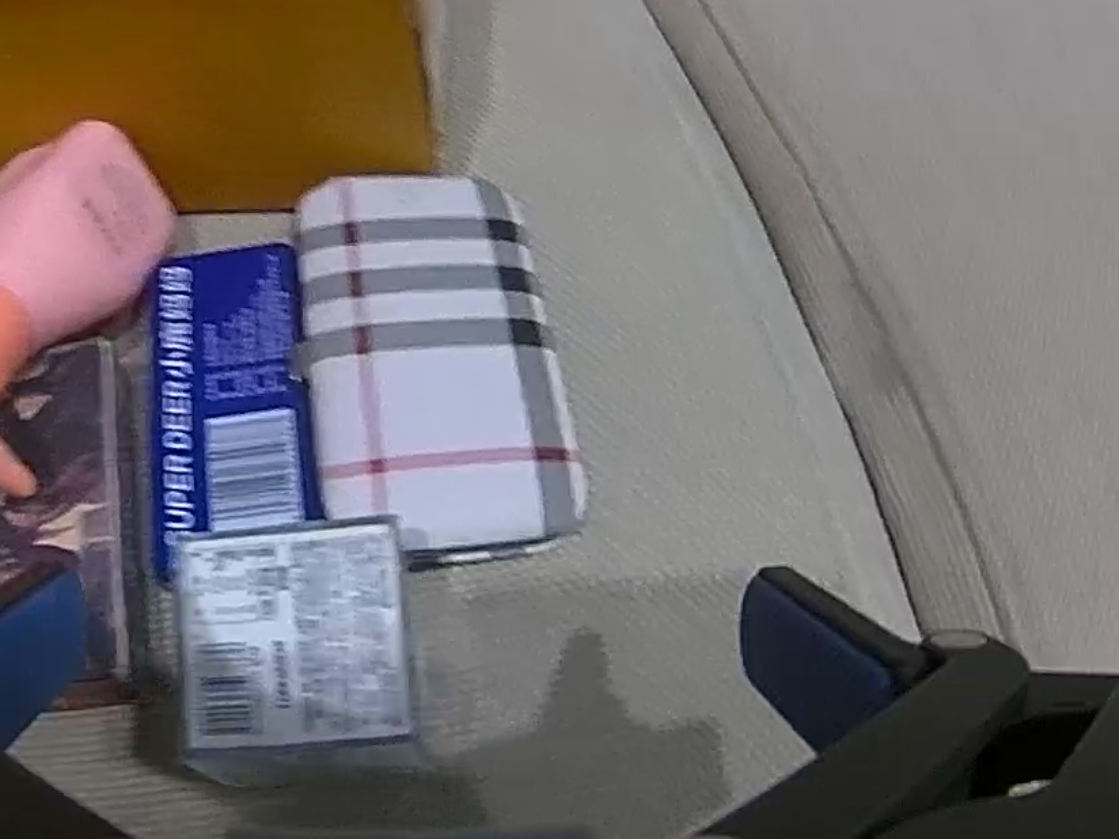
Once the photo is flipped top to bottom, which side of the frame holds the blue box near (x=226, y=412), right or left? -> left
Suppose the image is cut down the middle and the two halves trade places. Would the blue box near (x=226, y=412) then sit in the right-hand half? -> yes
